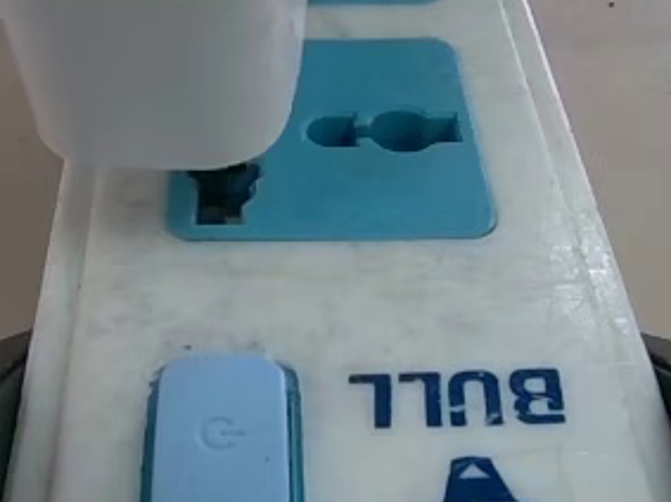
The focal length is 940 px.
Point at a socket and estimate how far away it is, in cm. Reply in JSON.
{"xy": [335, 174], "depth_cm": 9.7}
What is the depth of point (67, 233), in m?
0.094
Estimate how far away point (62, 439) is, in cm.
7.8
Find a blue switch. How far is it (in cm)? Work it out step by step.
Position in the image: (221, 462)
Opposite edges: (143, 466), (302, 466)
Size in pixels = 302 - 143 = 159 px
Physical size ~ 1.3 cm
Distance = focal length * physical size / size in pixels = 940 * 1.3 / 159 = 7.7 cm
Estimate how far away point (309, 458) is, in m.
0.074
